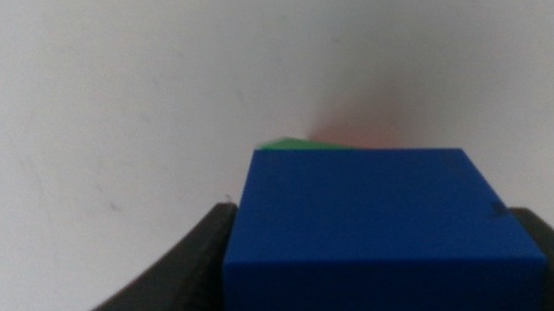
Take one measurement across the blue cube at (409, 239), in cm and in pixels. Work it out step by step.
Physical span ≈ 5.4 cm
Endpoints: (231, 239), (530, 239)
Span in the image = 530 - 231 = 299 px
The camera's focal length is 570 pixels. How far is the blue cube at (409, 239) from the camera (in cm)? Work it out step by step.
Depth = focal length · physical span / span in the image = 570 · 5.4 / 299 = 10.3 cm
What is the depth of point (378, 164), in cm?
16.5
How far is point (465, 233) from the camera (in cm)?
11.0
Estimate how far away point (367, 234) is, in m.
0.108
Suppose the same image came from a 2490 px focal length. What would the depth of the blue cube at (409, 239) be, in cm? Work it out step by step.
Depth = focal length · physical span / span in the image = 2490 · 5.4 / 299 = 45.0 cm
